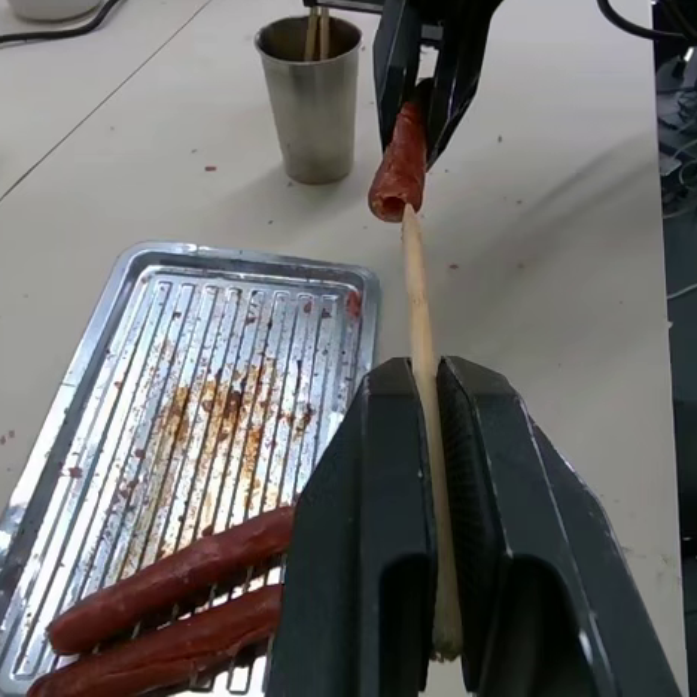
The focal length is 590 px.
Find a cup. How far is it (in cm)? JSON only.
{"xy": [307, 94], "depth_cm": 33.0}
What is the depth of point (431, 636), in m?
0.064
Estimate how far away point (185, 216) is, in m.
0.362
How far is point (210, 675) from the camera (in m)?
0.206
